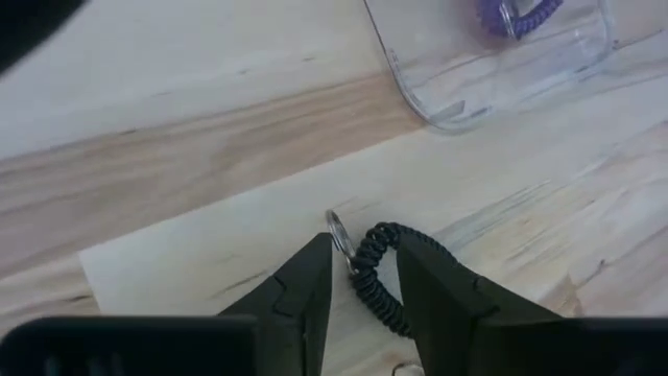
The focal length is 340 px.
**Question:** Estimate how far the black spring keychain at (372, 274) sits to the left or right of the gripper tips.
**Answer:** Right: 0.4 centimetres

**Question:** Tell me the up/down offset of the black spring keychain at (372, 274) relative to the end effector's line of sight in the wrist image.
**Answer:** Down: 2.2 centimetres

**Question:** Is the gripper going to be short of the black spring keychain at (372, 274) even after moving 3 centimetres in the direction it points? (Y/N)
**Answer:** N

